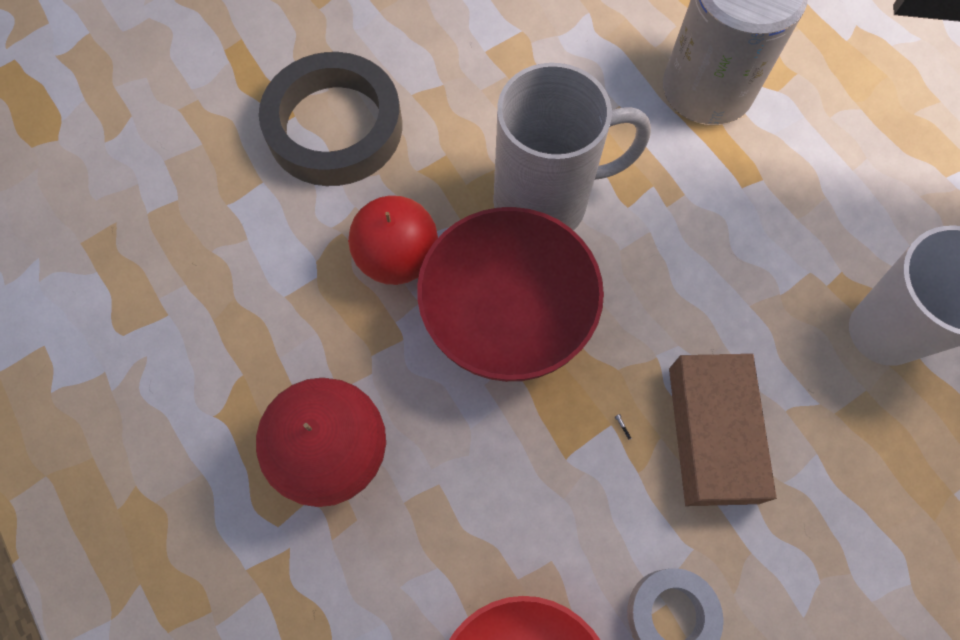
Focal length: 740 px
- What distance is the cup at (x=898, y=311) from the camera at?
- 45.7cm
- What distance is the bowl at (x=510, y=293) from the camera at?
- 53.4cm
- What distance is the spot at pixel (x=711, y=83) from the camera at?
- 54.2cm
